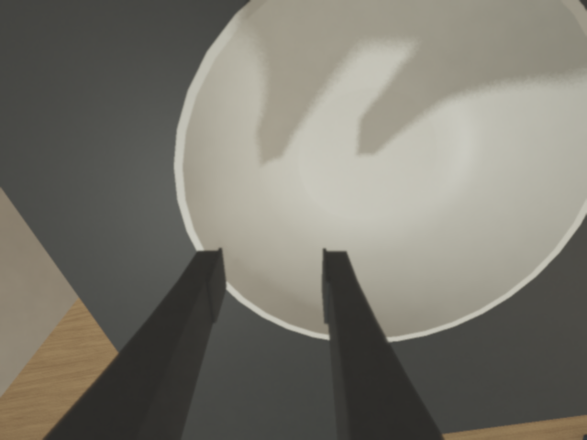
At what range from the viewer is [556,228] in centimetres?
14.9

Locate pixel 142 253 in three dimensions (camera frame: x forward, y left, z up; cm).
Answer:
(20.5, 8.8, -2.0)

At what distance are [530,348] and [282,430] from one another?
0.20 m

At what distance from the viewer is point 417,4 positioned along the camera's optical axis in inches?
4.92

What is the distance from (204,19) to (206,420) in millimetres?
285

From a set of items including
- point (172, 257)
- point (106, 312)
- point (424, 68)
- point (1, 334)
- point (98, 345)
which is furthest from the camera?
point (98, 345)

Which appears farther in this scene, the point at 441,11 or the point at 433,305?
the point at 433,305

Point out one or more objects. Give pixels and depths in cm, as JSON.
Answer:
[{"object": "bowl", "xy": [387, 153], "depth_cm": 17.2}]

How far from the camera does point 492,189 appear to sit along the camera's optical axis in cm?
16.7

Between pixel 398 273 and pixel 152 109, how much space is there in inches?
5.86

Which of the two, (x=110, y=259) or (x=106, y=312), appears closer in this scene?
(x=110, y=259)

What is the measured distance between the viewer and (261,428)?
292mm

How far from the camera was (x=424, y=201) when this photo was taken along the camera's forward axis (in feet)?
0.60

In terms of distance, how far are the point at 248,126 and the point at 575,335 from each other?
257 mm

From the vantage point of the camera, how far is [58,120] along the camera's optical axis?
16.8 centimetres

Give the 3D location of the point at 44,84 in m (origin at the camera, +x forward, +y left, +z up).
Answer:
(0.160, 0.113, 0.062)

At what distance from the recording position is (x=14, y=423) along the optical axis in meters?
1.44

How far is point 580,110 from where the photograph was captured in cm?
12.8
